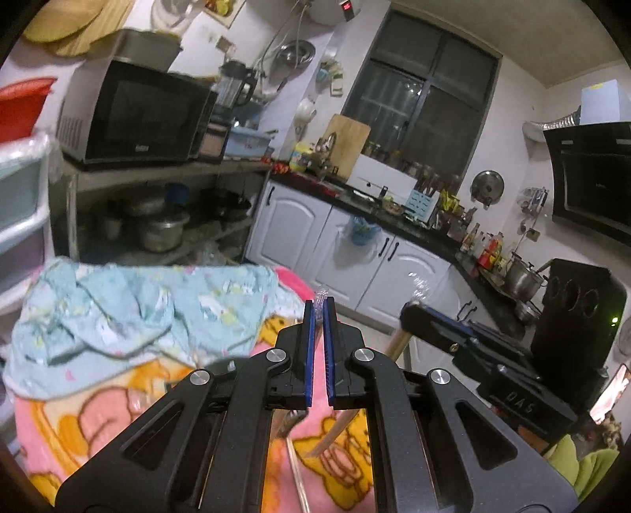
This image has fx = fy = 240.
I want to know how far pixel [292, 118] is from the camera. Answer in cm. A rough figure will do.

153 cm

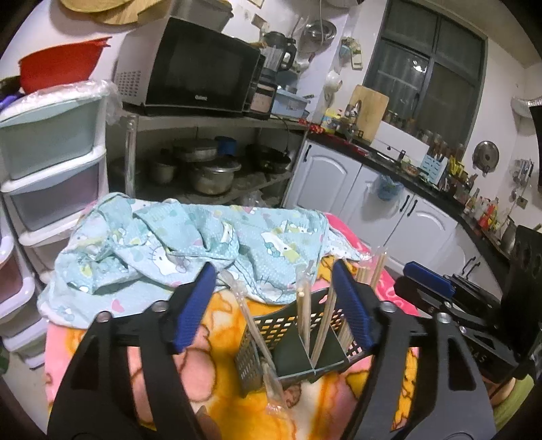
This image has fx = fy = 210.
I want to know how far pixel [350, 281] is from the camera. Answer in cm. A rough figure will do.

10 cm

